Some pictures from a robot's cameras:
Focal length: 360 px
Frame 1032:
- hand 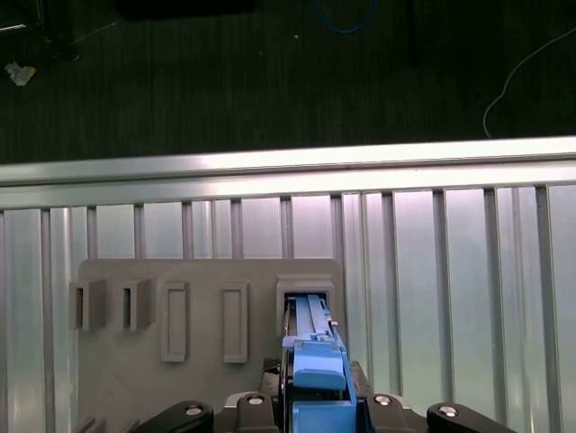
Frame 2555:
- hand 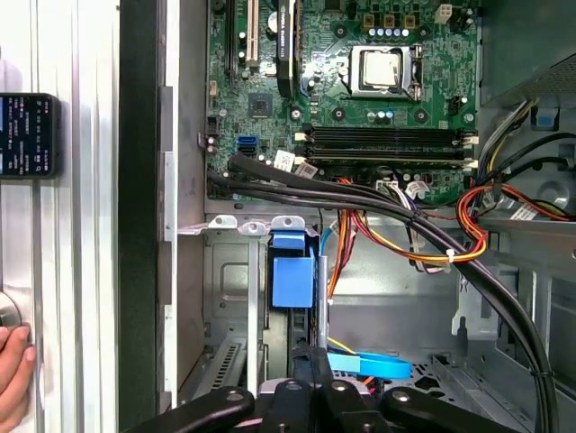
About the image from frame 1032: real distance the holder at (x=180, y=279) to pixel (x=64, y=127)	113.9 centimetres
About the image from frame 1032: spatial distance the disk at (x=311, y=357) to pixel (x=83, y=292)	20.3 centimetres
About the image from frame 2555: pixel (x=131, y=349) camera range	17.1 centimetres
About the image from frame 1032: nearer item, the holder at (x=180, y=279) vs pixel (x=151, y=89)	the holder at (x=180, y=279)
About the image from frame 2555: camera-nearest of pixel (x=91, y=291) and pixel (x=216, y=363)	pixel (x=216, y=363)
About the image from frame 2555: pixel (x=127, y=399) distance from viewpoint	17.1 centimetres
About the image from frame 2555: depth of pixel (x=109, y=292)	34.8 centimetres
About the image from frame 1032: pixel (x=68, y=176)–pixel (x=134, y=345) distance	14.6 centimetres
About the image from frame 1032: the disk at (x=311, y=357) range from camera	12.7 centimetres
